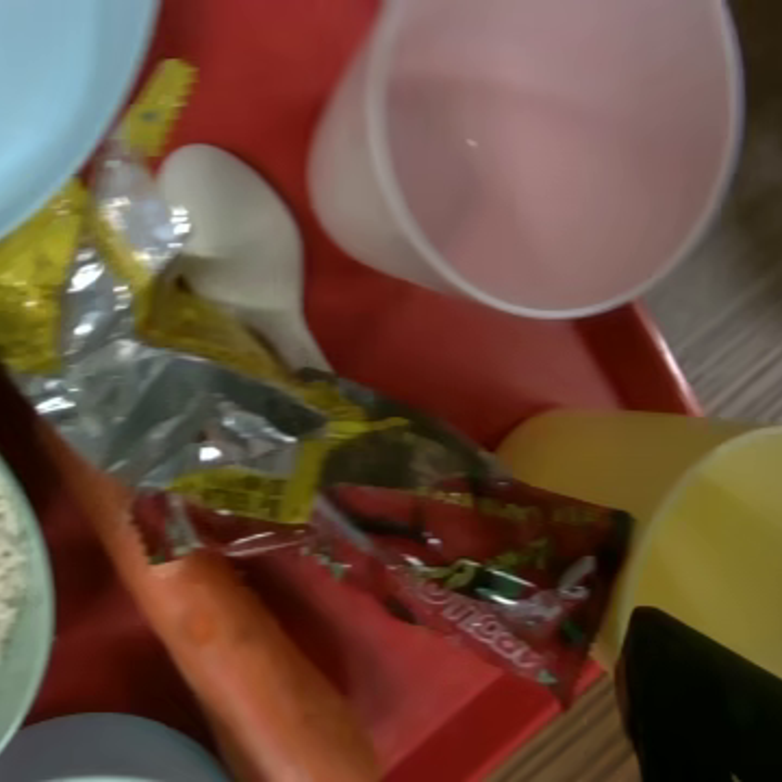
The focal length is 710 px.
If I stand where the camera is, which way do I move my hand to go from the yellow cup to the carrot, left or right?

left

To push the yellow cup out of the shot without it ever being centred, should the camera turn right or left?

left

